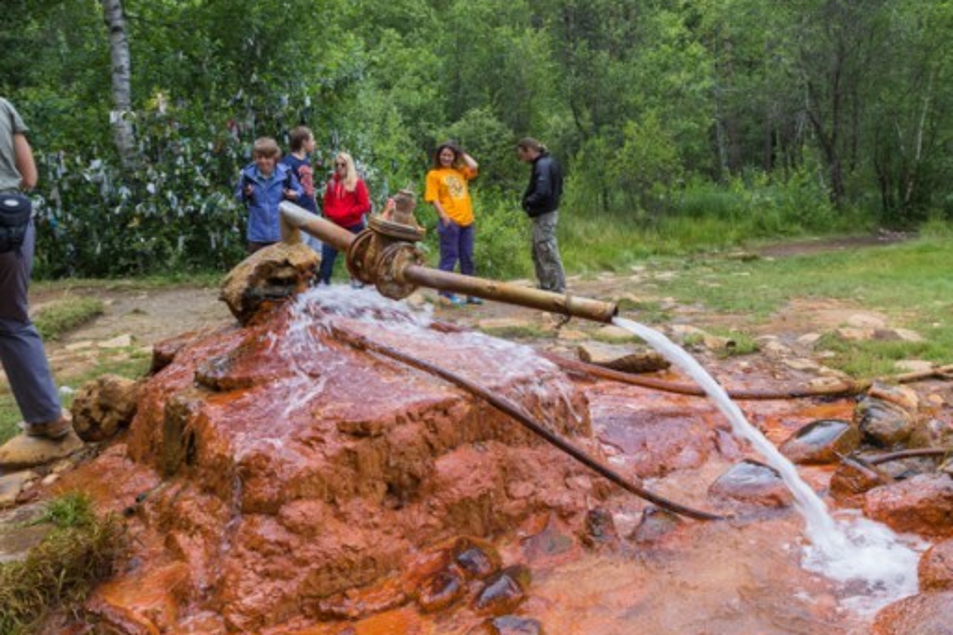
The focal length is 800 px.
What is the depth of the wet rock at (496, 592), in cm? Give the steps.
Edge pixels: (475, 596), (524, 596)
Physical size ≈ 19.1 cm
Size in pixels = 524 - 475 = 49 px
Depth = focal length * physical size / size in pixels = 800 * 19.1 / 49 = 311.8 cm
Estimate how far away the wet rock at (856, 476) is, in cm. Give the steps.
Edge pixels: (831, 495), (886, 471)
Physical size ≈ 29.4 cm
Size in pixels = sqrt((886 - 831)^2 + (495 - 471)^2) = 60 px
Depth = focal length * physical size / size in pixels = 800 * 29.4 / 60 = 392.0 cm
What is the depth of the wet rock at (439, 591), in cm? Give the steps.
Edge pixels: (418, 603), (464, 575)
Physical size ≈ 21.3 cm
Size in pixels = sqrt((464 - 418)^2 + (603 - 575)^2) = 54 px
Depth = focal length * physical size / size in pixels = 800 * 21.3 / 54 = 315.6 cm
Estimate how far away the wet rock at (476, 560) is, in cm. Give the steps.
Edge pixels: (452, 560), (500, 560)
Physical size ≈ 20.0 cm
Size in pixels = 500 - 452 = 48 px
Depth = focal length * physical size / size in pixels = 800 * 20.0 / 48 = 333.3 cm
